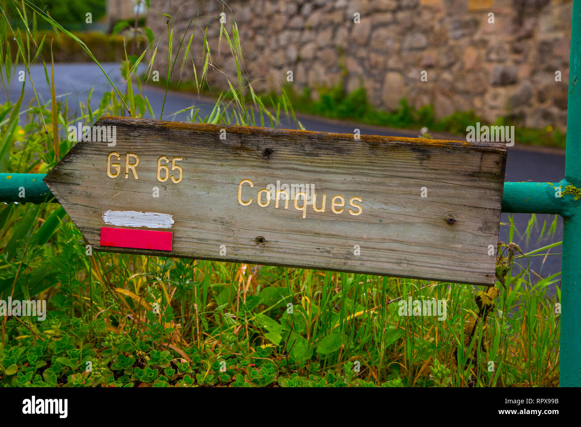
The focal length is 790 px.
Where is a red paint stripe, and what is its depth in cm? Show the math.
Location: (136, 239)
Edges: (101, 236), (170, 241)
Size in the image = √((170 − 101)² + (241 − 236)²) = 69 px
Real size ≈ 9.9 cm
Depth = focal length × real size ÷ size in the image = 790 × 9.9 ÷ 69 = 113.3 cm
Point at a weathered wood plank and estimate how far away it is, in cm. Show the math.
Location: (285, 232)
Edges: (48, 176), (498, 214)
Size in the image = √((498 − 48)² + (214 − 176)²) = 452 px
Real size ≈ 62.0 cm
Depth = focal length × real size ÷ size in the image = 790 × 62.0 ÷ 452 = 108.4 cm
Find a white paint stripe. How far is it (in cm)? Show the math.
Location: (138, 219)
Edges: (103, 216), (173, 221)
Size in the image = √((173 − 103)² + (221 − 216)²) = 70 px
Real size ≈ 9.9 cm
Depth = focal length × real size ÷ size in the image = 790 × 9.9 ÷ 70 = 111.7 cm
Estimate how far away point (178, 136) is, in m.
1.108
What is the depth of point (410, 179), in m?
1.070
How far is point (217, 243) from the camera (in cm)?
110.1
